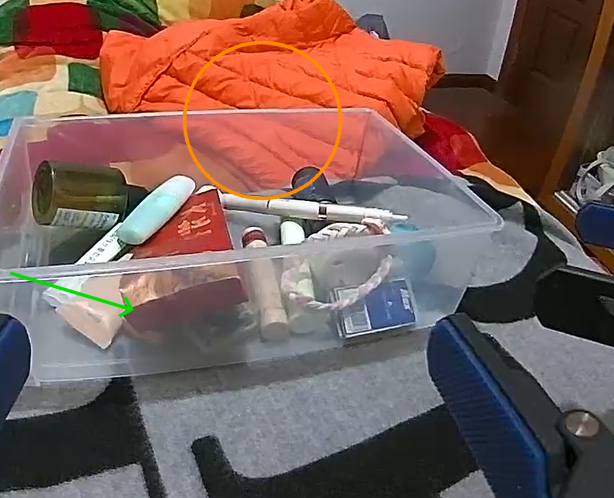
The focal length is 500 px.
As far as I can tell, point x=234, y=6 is 87.5 cm from the camera.
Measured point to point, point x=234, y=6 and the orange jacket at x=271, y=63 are 34.3 cm apart.
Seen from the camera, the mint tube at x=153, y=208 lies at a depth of 29.0 cm.
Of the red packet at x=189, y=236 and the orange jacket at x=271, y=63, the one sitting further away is the orange jacket.
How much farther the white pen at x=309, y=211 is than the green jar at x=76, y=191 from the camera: 4.5 cm.
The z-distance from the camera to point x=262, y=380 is 23.8 cm.
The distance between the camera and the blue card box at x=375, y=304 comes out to 25.1 cm.
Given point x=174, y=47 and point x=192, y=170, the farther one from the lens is point x=174, y=47.
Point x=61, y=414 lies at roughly 19.7 cm from the camera.
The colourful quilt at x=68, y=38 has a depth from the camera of 70.2 cm.
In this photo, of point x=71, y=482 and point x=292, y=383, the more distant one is point x=292, y=383.
